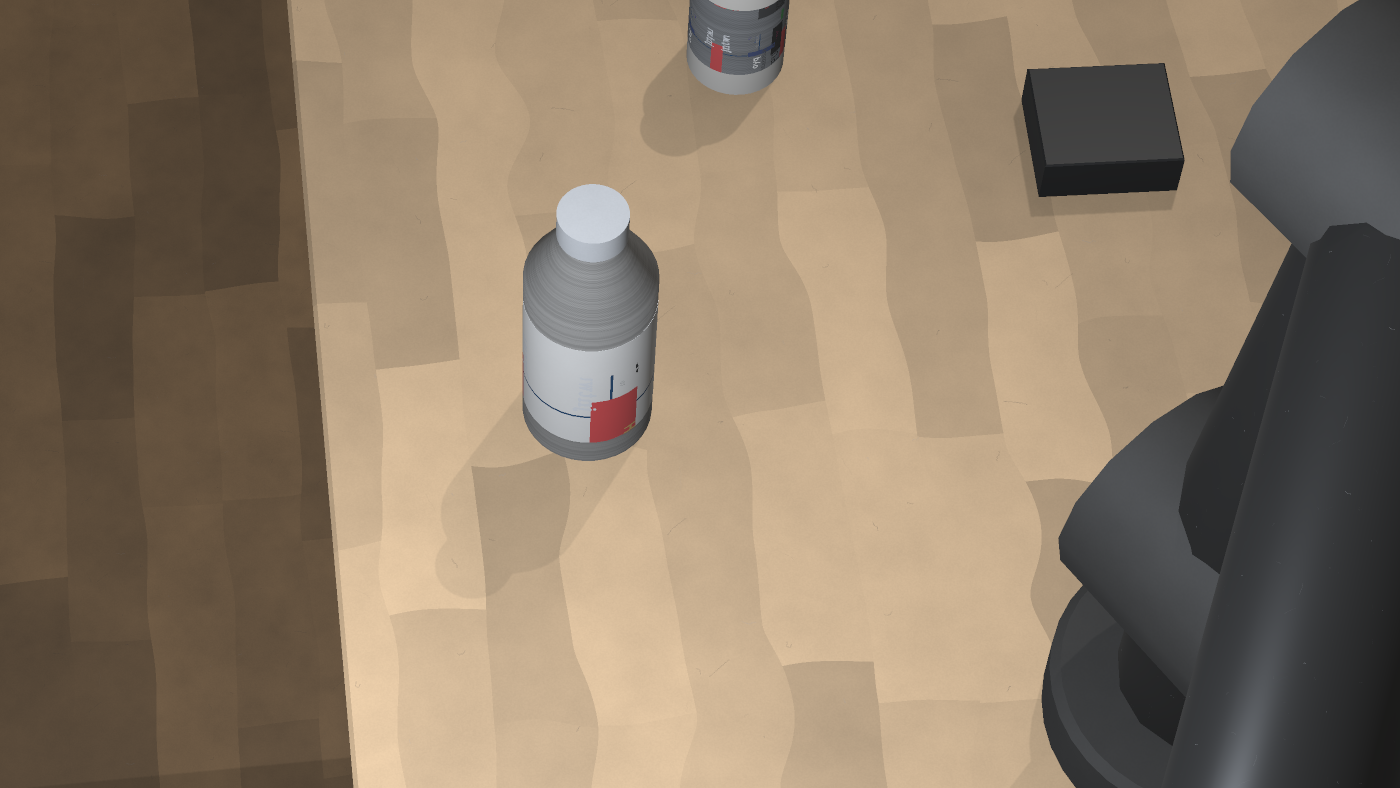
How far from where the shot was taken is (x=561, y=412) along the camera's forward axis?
152.0 cm

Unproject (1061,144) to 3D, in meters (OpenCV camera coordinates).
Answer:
(0.165, -0.114, 1.625)

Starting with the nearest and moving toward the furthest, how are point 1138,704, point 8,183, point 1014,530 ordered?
point 1138,704 < point 1014,530 < point 8,183

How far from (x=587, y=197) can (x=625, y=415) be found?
120mm

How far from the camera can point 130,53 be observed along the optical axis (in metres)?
2.580

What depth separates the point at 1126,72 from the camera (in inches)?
64.94

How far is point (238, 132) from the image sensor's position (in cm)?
254.5

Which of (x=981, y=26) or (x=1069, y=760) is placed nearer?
(x=1069, y=760)

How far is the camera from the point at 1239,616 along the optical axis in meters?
1.160

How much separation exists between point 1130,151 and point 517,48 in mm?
292

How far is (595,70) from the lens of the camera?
166.8 centimetres

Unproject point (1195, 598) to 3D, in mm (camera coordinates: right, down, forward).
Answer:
(189, 78, 1352)

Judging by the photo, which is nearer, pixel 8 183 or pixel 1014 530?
pixel 1014 530

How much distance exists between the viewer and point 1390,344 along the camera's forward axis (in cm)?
117.0

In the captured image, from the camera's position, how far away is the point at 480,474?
1.543m

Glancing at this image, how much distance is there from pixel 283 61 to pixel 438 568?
112.8 centimetres

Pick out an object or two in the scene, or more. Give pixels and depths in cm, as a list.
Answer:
- bottle (589, 329): 146.5 cm

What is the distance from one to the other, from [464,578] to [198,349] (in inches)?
38.00
